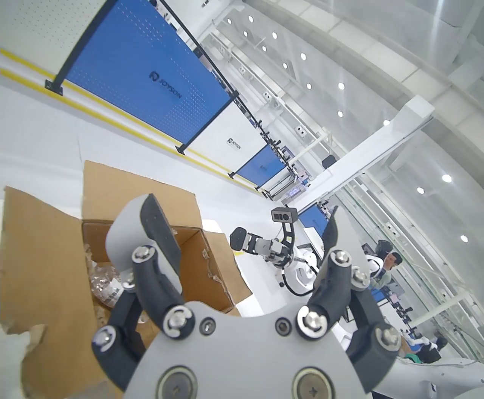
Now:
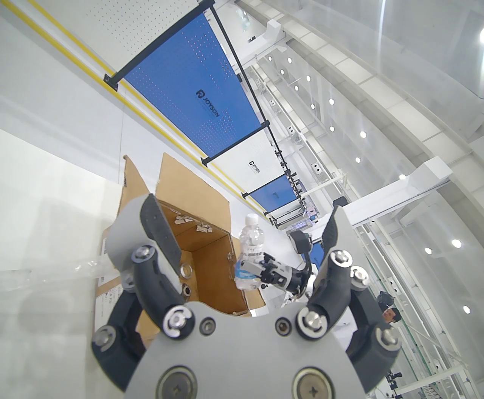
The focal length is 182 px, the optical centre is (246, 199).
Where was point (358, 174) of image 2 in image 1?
[342, 128]
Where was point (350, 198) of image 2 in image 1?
[338, 155]
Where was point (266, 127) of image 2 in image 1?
[235, 98]
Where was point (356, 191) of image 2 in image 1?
[343, 147]
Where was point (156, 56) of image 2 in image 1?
[93, 46]
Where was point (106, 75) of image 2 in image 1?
[46, 80]
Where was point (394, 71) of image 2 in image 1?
[362, 12]
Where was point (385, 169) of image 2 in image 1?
[368, 118]
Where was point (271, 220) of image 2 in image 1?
[264, 193]
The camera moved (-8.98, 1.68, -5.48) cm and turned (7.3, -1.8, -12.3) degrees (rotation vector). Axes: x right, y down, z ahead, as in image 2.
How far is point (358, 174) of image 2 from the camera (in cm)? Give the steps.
In image 1: (342, 128)
Lens distortion: small
With the camera's turn undone = (342, 128) rotated by (-7.3, 1.8, 12.3) degrees = (356, 174)
Parallax in x = 356 - 358 = -2 px, too small to triangulate
Depth ≈ 820.9 cm
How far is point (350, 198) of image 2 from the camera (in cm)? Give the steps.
In image 1: (338, 155)
Lens distortion: small
With the camera's turn undone = (338, 155) rotated by (-7.3, 1.8, 12.3) degrees = (349, 199)
Parallax in x = 349 - 350 = -1 px, too small to triangulate
Depth ≈ 793.7 cm
